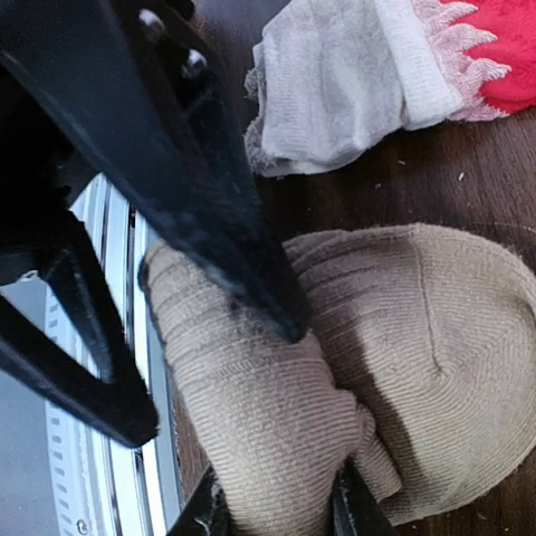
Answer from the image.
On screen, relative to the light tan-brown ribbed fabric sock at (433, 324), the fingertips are lower.
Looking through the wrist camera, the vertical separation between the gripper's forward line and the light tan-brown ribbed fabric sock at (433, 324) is 4.4 cm up.
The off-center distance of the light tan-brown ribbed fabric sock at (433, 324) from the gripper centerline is 3.3 cm to the right.
